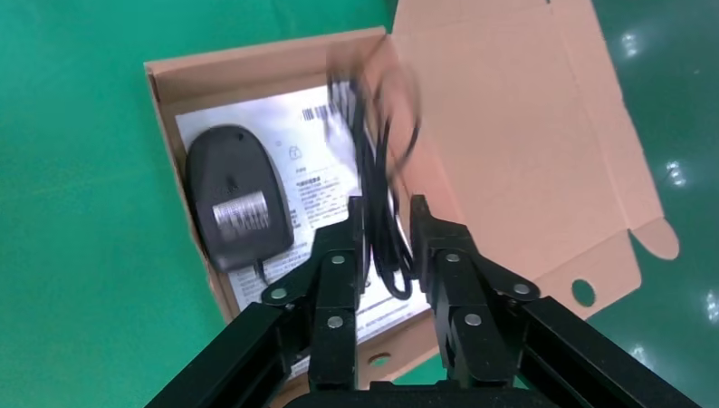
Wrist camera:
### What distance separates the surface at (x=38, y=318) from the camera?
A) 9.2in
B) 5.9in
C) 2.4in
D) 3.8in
A)

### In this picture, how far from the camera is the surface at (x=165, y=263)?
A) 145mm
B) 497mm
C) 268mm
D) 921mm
C)

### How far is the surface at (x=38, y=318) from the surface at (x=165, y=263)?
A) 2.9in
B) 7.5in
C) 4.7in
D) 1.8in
A)

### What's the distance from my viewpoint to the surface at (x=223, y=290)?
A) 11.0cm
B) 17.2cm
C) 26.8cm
C)

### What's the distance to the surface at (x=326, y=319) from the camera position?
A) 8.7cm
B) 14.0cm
A)

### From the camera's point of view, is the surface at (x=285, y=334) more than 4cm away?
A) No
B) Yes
B)

